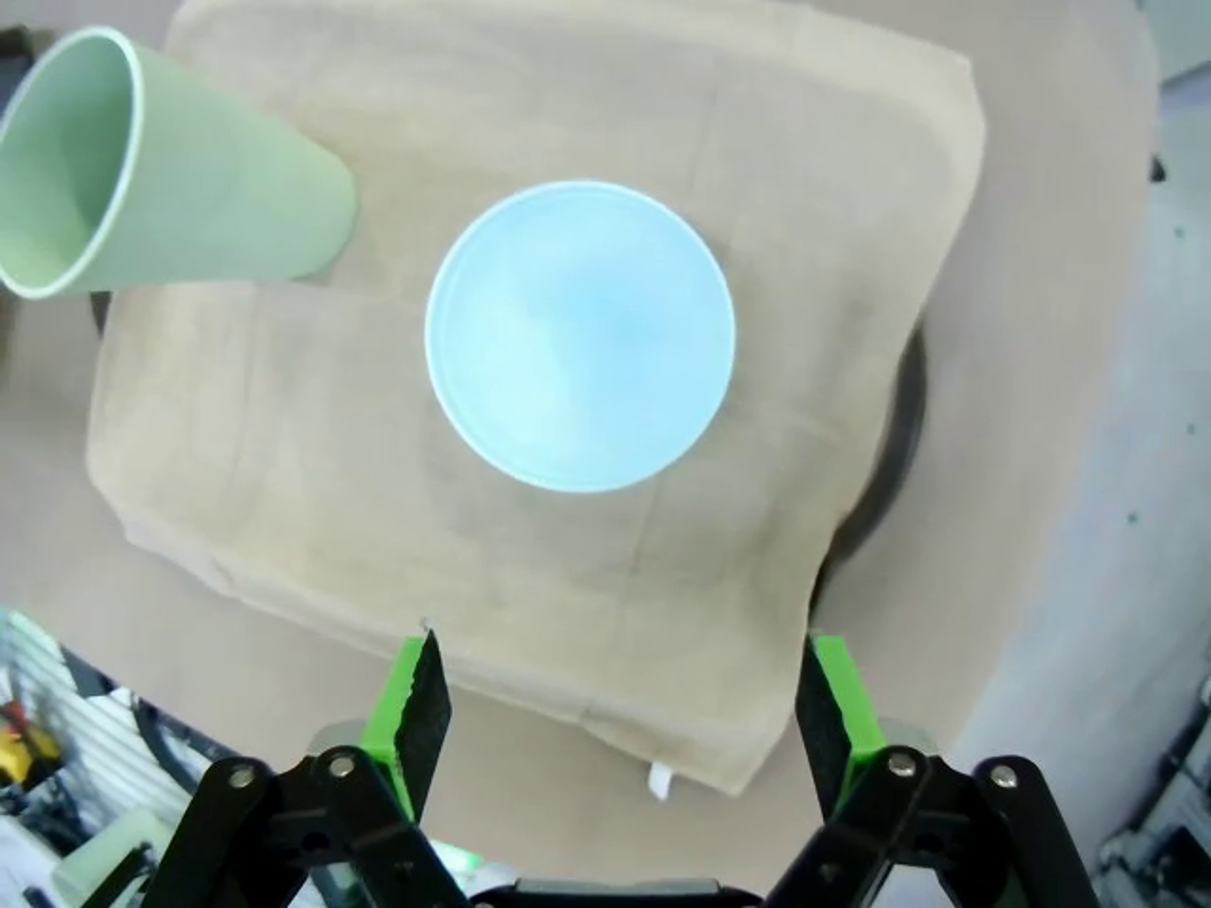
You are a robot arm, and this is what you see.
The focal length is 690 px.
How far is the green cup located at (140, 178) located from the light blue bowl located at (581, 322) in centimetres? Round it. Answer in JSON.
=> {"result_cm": 16}
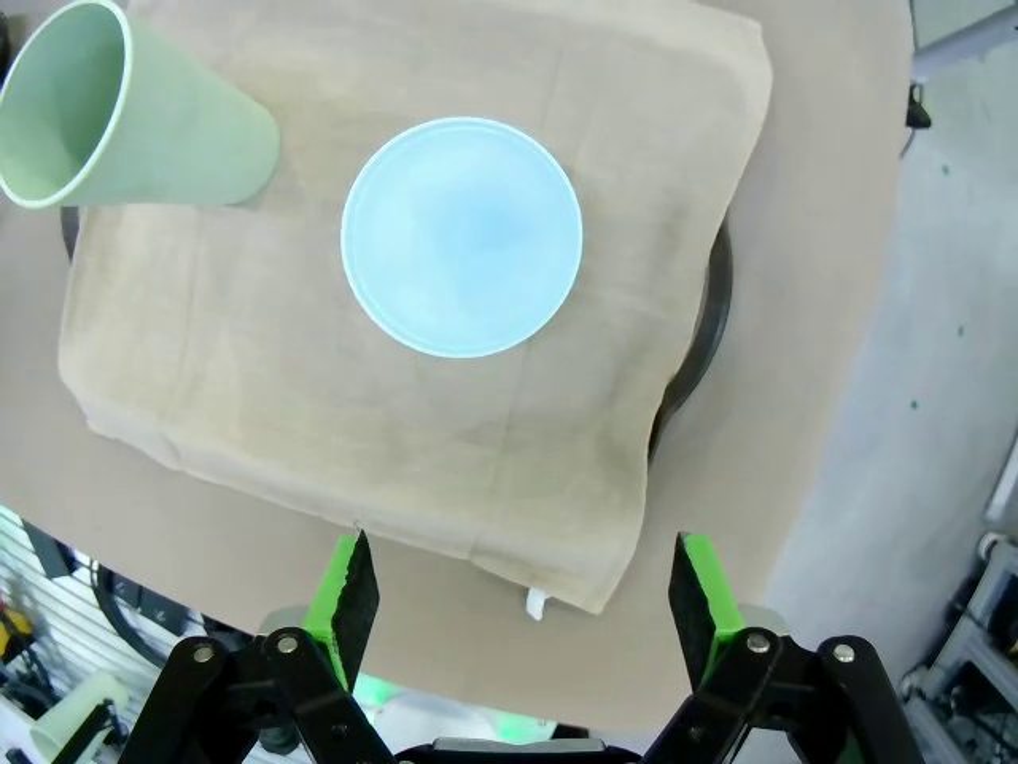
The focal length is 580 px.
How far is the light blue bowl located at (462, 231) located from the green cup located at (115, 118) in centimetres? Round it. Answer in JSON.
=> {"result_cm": 16}
